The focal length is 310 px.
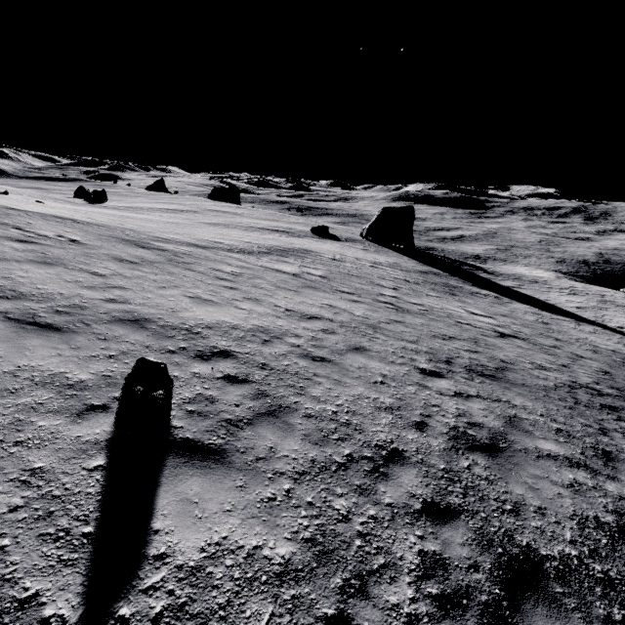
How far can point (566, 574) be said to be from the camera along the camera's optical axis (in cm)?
431

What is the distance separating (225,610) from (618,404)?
44.1 feet

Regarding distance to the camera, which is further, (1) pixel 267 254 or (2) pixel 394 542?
(1) pixel 267 254

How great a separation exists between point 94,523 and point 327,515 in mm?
2692

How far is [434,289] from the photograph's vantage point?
2216cm

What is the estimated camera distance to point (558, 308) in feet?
91.9

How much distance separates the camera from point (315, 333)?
31.1ft

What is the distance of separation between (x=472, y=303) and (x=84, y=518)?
22.2m

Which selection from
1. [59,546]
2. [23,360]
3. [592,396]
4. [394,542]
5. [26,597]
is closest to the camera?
[26,597]

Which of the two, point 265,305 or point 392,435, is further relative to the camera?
point 265,305

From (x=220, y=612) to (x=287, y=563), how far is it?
808 mm

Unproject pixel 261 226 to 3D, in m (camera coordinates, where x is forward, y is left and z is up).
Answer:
(41.59, 6.82, 11.50)

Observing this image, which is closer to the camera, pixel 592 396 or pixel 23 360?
pixel 23 360

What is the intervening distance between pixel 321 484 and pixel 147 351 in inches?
171

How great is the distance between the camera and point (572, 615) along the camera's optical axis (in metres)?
3.83

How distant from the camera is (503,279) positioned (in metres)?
36.8

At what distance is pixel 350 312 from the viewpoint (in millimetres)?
12359

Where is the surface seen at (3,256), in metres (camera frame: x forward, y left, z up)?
(8.58, 8.48, 1.54)

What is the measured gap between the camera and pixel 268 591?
318 cm

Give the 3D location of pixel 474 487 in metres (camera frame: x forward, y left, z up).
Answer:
(5.34, -2.76, -2.99)

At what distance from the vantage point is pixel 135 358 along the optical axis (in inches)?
239

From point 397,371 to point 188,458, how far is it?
5850 millimetres

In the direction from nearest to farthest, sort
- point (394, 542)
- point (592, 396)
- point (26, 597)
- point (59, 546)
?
point (26, 597) → point (59, 546) → point (394, 542) → point (592, 396)
